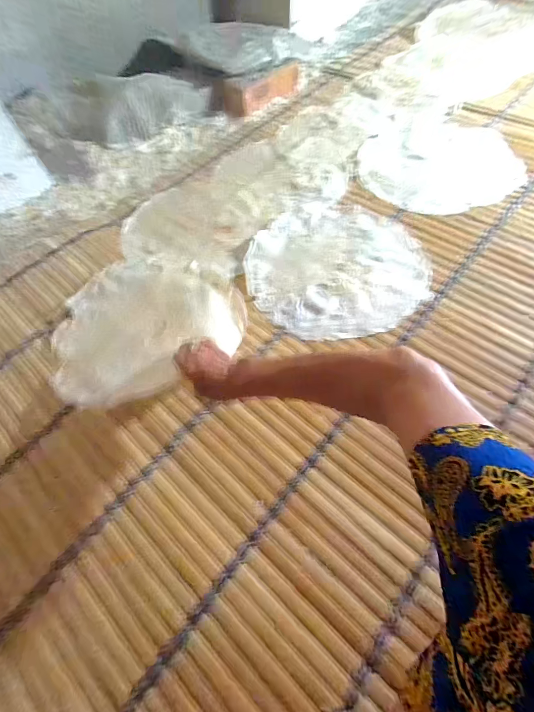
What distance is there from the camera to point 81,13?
0.851 meters

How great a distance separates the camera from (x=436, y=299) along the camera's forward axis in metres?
0.583

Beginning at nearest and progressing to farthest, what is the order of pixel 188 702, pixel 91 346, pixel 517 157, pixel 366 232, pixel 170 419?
pixel 188 702, pixel 170 419, pixel 91 346, pixel 366 232, pixel 517 157

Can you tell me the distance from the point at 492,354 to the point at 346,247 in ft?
1.085

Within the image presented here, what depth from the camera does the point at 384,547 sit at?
40.0cm

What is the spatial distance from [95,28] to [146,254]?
2.451 ft

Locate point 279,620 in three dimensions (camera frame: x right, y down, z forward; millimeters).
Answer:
(15, 315, 381)

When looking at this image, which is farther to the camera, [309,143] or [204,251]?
[309,143]

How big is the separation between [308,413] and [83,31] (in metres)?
1.170

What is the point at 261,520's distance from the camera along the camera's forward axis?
430mm

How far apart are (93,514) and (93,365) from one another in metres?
0.227

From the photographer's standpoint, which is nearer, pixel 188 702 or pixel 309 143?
pixel 188 702

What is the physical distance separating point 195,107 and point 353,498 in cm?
112.6

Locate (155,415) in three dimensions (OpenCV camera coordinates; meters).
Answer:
(-0.178, 0.095, 0.512)

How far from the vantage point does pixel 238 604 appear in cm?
38.8

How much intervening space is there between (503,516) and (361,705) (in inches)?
13.10

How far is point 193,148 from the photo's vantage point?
936mm

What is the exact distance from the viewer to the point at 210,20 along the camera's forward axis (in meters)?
1.018

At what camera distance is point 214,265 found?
660 mm

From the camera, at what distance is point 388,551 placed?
1.300ft

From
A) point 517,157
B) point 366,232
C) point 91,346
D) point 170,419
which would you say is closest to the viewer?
point 170,419

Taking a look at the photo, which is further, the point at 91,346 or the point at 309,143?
the point at 309,143

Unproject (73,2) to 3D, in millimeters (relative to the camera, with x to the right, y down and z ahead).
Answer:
(-505, -924, 839)
